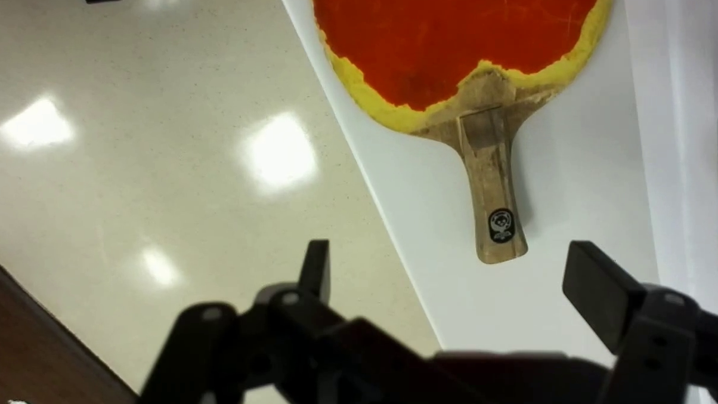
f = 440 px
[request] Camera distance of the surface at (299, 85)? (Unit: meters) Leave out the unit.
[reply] 1.14
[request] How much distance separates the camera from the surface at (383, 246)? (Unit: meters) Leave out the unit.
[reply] 1.40
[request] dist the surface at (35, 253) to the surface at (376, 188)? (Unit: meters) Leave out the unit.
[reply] 1.52
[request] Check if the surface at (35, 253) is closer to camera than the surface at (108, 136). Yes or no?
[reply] No.
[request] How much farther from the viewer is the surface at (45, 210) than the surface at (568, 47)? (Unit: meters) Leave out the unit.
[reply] 1.08
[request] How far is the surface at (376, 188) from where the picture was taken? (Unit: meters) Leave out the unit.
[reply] 0.27
